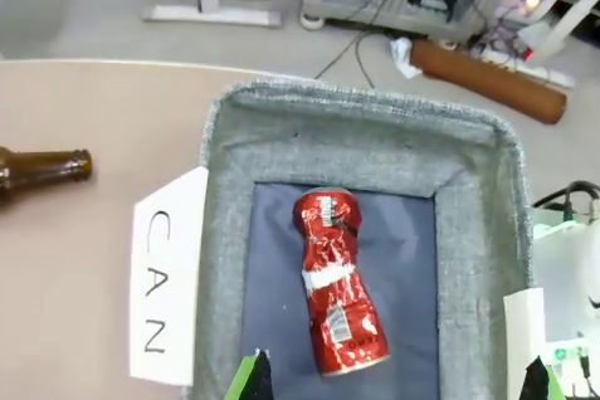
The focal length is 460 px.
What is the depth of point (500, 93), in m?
1.585
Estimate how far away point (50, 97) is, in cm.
34.2
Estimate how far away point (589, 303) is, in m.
0.429
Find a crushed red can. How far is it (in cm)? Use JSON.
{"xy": [350, 342], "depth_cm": 30.6}
